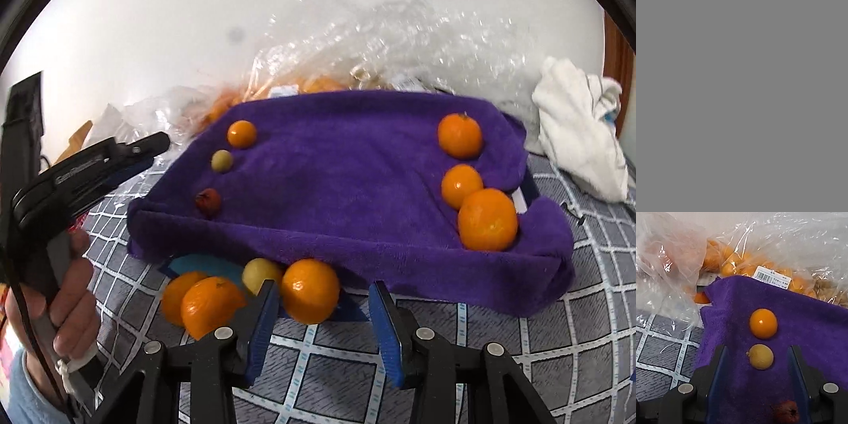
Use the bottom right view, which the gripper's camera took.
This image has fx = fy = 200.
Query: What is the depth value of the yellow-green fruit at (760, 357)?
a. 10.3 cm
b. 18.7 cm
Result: b. 18.7 cm
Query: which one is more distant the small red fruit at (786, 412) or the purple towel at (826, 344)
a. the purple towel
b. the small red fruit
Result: a. the purple towel
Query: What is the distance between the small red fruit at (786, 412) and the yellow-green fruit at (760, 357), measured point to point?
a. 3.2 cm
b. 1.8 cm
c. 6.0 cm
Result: c. 6.0 cm
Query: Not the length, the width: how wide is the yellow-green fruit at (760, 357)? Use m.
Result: 0.027 m
